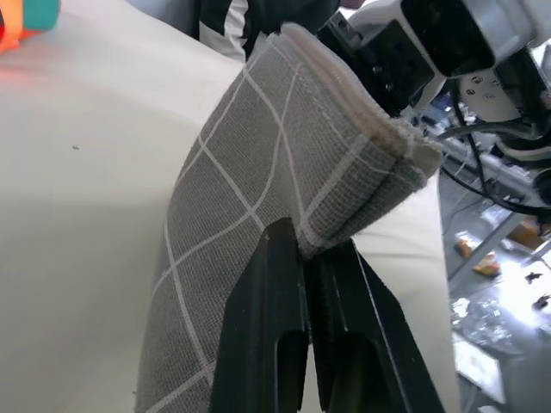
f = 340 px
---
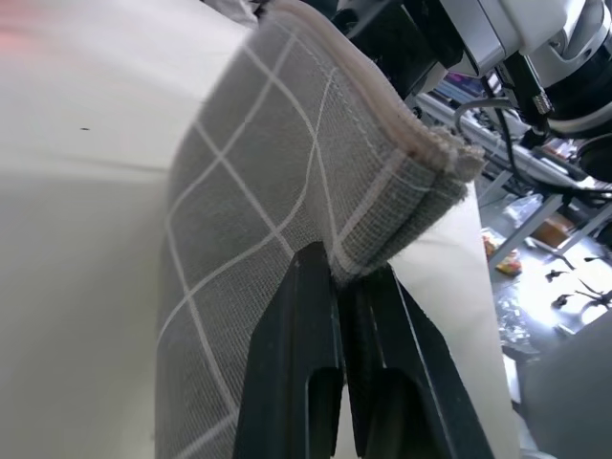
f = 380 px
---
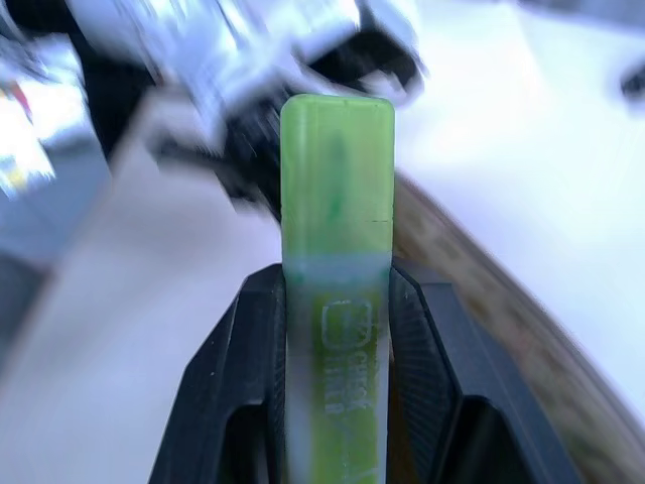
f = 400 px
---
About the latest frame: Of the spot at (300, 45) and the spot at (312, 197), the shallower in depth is the spot at (312, 197).
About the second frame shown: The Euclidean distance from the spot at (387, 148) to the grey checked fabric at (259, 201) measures 7 cm.
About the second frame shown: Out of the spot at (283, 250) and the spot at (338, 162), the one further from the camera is the spot at (283, 250).
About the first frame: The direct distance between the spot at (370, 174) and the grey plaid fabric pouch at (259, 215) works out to 5 cm.
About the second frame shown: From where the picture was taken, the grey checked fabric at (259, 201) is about 13 cm away.
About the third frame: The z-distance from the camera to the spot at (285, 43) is 16 cm.
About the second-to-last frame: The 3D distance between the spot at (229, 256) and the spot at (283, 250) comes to 3 cm.
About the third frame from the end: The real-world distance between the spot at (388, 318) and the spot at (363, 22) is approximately 18 cm.
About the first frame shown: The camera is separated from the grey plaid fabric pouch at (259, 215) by 11 cm.
